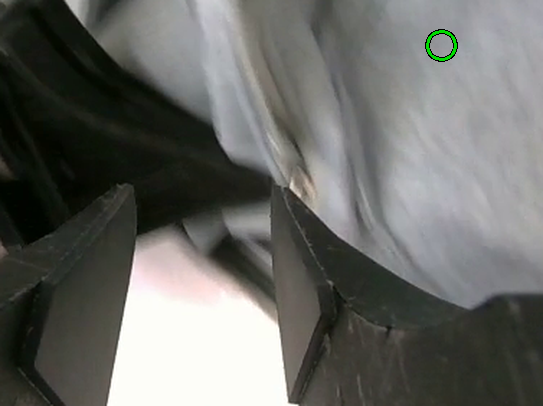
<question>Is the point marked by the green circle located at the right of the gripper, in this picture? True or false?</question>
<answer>True.</answer>
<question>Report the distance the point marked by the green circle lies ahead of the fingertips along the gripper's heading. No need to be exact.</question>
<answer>7cm.</answer>
